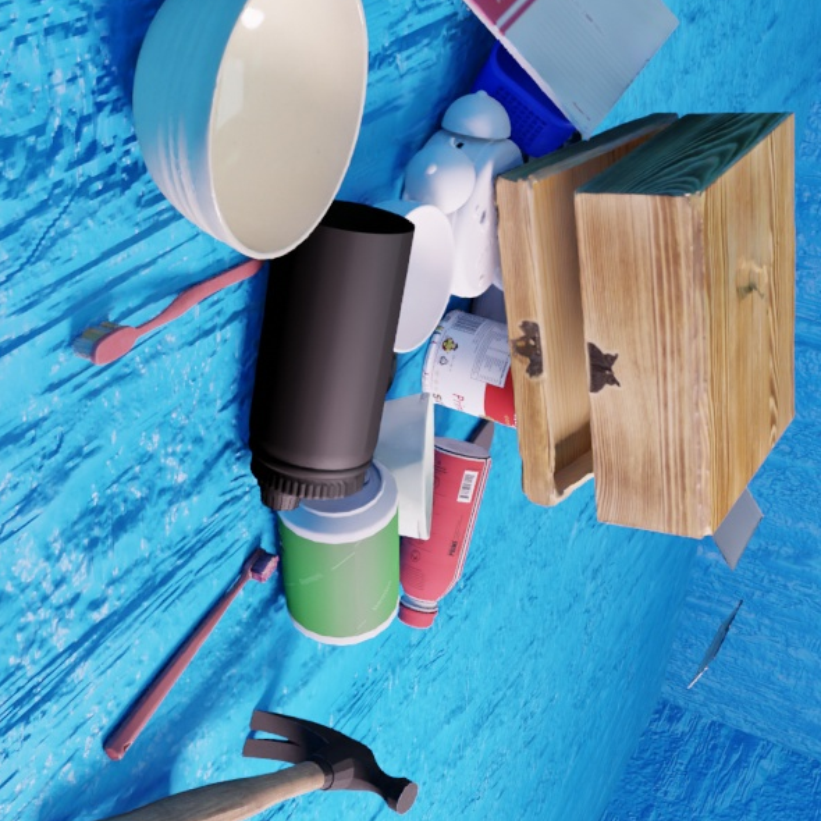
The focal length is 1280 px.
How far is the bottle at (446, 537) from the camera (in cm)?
119.0
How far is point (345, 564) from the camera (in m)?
0.901
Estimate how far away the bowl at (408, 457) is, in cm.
100.6
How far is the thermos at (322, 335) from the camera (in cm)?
82.3
